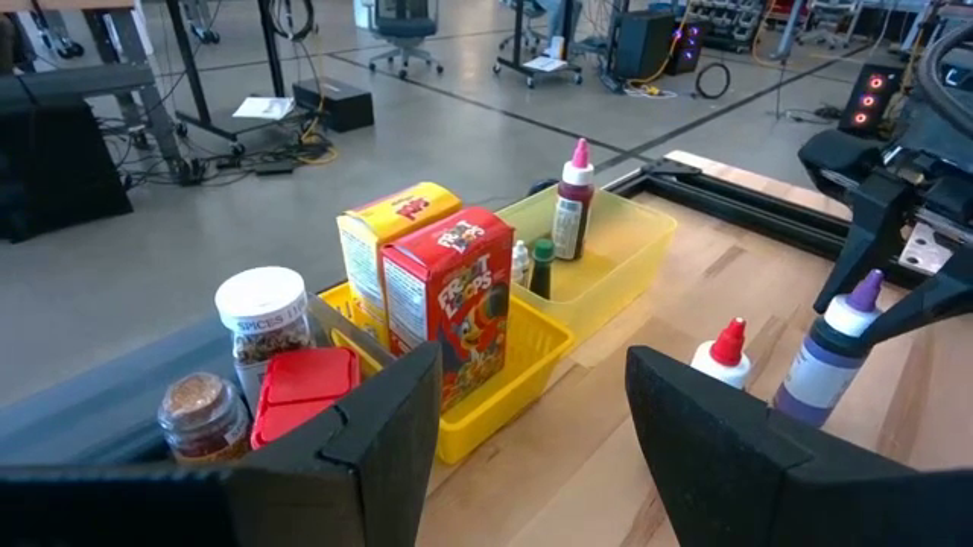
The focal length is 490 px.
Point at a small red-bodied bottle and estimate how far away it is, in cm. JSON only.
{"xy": [575, 189], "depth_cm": 45.4}
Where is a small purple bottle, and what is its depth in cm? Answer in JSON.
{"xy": [832, 354], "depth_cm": 30.0}
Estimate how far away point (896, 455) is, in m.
0.323
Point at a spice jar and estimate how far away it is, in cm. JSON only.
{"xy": [204, 420], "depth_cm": 25.5}
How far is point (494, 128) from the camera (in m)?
3.302
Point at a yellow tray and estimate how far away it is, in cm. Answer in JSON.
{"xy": [538, 339], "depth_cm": 34.0}
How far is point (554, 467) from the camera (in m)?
0.306
